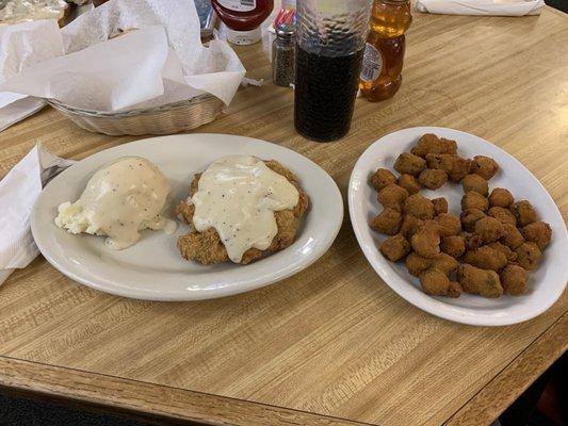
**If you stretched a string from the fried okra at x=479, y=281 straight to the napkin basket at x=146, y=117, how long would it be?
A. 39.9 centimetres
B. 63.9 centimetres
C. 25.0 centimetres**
A.

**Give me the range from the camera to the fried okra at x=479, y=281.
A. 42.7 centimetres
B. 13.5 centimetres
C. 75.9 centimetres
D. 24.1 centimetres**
C.

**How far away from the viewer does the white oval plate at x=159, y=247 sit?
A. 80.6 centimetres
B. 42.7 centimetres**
A.

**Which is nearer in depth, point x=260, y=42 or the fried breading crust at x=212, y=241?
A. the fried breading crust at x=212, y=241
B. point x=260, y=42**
A.

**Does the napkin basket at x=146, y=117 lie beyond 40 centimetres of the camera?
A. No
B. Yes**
B.

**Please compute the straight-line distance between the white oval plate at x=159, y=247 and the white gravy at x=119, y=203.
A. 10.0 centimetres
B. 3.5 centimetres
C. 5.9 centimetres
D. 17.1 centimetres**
C.

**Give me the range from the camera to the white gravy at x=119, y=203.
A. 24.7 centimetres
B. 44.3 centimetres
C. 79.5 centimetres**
C.

